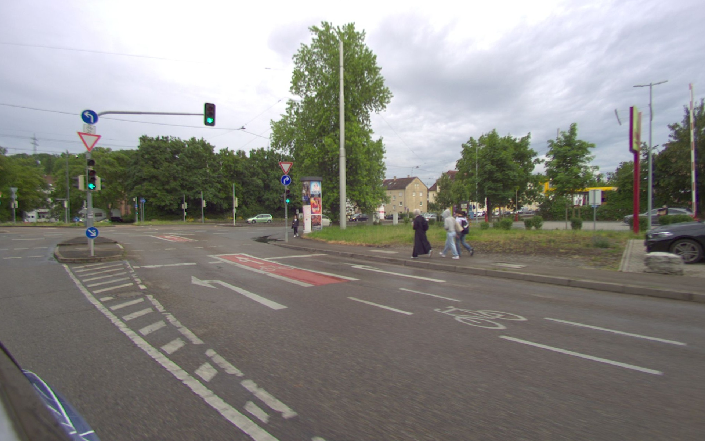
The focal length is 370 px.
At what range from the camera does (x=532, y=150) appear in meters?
47.5

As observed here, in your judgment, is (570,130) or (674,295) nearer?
(674,295)

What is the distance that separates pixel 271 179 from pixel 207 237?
137 ft

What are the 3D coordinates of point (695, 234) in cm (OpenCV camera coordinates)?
(865, 37, 909)

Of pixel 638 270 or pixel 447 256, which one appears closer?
pixel 638 270

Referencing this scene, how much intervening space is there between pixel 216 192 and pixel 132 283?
54.6m

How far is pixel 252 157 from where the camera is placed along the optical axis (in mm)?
69669

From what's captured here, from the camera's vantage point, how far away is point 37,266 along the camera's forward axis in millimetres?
11619

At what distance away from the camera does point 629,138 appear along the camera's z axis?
49.4 ft

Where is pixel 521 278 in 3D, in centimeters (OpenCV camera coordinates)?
(422, 139, 884)

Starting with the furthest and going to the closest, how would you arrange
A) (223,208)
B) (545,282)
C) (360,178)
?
(223,208), (360,178), (545,282)

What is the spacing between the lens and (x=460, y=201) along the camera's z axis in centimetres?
3784

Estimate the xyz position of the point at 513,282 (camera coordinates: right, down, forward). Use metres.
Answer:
(3.88, 1.42, 8.55)

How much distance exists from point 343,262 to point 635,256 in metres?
8.95

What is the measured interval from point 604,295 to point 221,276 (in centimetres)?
895

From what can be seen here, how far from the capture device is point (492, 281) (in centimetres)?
880

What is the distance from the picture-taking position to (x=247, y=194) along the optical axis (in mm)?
66992

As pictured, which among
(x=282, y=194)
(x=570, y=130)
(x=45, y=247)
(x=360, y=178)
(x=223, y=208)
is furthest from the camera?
(x=282, y=194)

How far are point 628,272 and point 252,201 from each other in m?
62.9

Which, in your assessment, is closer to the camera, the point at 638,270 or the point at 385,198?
the point at 638,270

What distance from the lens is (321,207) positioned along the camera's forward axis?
26.3 m

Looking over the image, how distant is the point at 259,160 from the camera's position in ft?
223

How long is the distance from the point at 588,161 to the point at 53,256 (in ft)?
87.3
